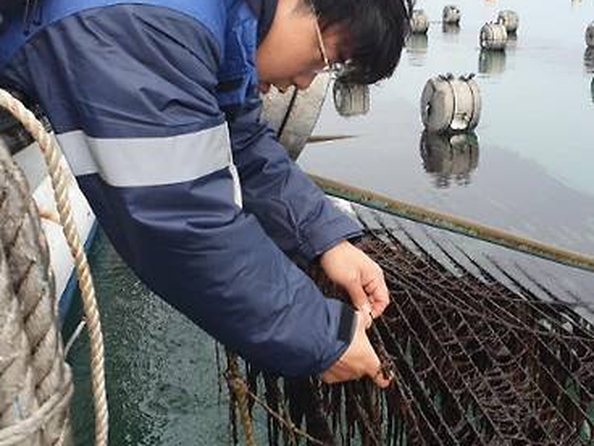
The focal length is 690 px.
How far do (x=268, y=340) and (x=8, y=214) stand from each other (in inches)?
28.5

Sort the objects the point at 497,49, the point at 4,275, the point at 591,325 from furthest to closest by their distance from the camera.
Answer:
1. the point at 497,49
2. the point at 591,325
3. the point at 4,275

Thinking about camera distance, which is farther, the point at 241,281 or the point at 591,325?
the point at 591,325

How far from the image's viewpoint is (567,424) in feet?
11.3

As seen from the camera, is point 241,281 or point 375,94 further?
point 375,94

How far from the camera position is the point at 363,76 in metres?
2.33

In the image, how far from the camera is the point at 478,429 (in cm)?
314

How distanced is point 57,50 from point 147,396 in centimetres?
425

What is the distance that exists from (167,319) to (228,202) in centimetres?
509

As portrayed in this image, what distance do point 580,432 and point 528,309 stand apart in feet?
4.03

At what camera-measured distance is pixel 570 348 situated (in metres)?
4.15

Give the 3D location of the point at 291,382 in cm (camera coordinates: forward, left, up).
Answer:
(340, 2, -77)

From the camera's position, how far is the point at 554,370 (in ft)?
13.5

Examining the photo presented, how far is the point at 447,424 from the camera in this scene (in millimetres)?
3173

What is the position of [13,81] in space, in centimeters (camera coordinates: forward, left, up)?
(191, 73, 37)

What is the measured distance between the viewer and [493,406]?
10.5 feet

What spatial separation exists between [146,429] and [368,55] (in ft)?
12.4

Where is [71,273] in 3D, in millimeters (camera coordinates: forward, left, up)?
(6529, 1991, -450)

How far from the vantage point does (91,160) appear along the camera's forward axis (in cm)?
172

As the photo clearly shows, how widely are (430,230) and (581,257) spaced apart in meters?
2.59

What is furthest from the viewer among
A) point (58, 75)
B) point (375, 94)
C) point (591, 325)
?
point (375, 94)

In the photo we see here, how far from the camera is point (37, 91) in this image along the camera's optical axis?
179cm

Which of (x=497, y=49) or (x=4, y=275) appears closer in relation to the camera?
(x=4, y=275)
